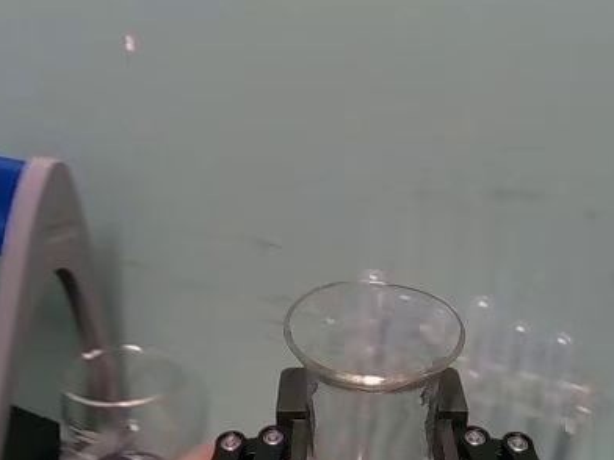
[request] depth of point (379, 89)
(Unit: centimeters) No need to be exact.
[reply] approximately 41 centimeters
[request] How far is point (527, 330) located from point (309, 182)? (Unit: centimeters) No need to be exact.
[reply] approximately 18 centimeters
[request] If you stretched a string from point (362, 229) straight to point (370, 140), how long would it be? (Unit: centimeters) No need to be exact.
[reply] approximately 6 centimeters
[request] How far is point (379, 89) to point (326, 3)? (Unit: centimeters) No need to be exact.
[reply] approximately 7 centimeters
[request] What depth would a depth sensor at the camera report for point (362, 229)? (Unit: centimeters) No need to be exact.
[reply] approximately 44 centimeters
